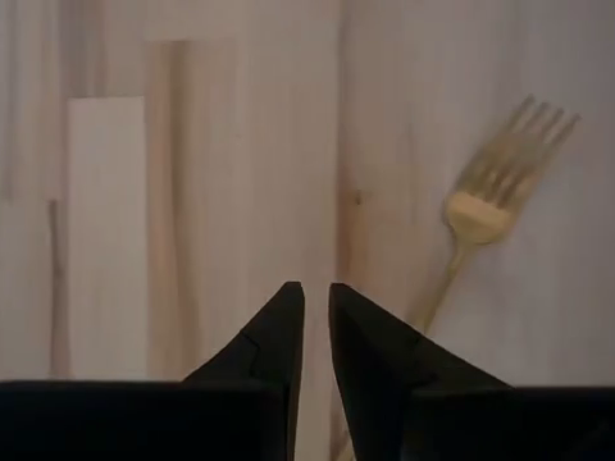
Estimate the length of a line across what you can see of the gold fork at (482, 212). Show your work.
Actual size ~ 2.9 cm
Endpoints: (452, 193), (509, 229)
Size in the image = sqrt((509 - 452)**2 + (229 - 193)**2) = 67 px
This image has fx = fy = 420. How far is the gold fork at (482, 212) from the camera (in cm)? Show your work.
Distance from the camera = focal length * actual size / size in the image = 420 * 2.9 / 67 = 18.2 cm
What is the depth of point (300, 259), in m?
0.194
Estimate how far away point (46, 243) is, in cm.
21.4
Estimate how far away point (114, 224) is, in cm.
20.7
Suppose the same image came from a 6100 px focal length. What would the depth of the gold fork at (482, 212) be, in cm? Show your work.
Distance from the camera = focal length * actual size / size in the image = 6100 * 2.9 / 67 = 264.0 cm
